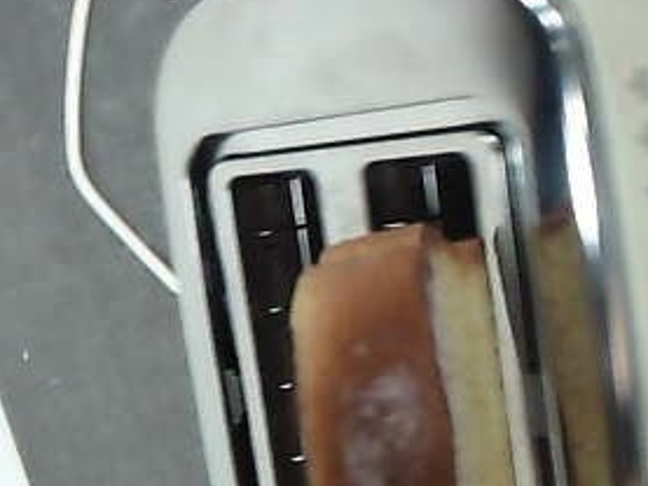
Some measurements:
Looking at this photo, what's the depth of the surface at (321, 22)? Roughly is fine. About 29 cm.
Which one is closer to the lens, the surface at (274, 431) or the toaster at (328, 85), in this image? The toaster at (328, 85).
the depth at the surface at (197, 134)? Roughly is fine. About 33 cm.
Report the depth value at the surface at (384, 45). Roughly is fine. About 28 cm.
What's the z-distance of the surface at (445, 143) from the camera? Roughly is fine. About 27 cm.
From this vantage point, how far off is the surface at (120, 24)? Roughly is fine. About 61 cm.
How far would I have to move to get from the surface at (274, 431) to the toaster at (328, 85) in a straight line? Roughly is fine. About 11 cm.
